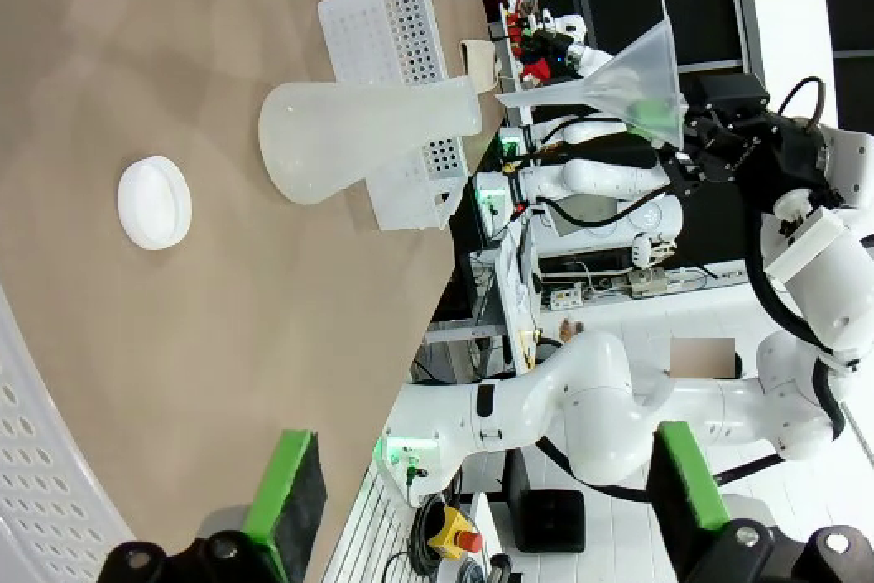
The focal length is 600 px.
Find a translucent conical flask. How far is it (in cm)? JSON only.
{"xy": [328, 134], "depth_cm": 43.6}
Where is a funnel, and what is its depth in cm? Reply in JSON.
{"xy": [633, 88], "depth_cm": 42.0}
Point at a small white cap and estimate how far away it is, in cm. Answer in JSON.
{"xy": [154, 209], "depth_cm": 30.2}
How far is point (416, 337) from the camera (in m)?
0.75
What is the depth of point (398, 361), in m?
0.67
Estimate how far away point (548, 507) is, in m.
3.03
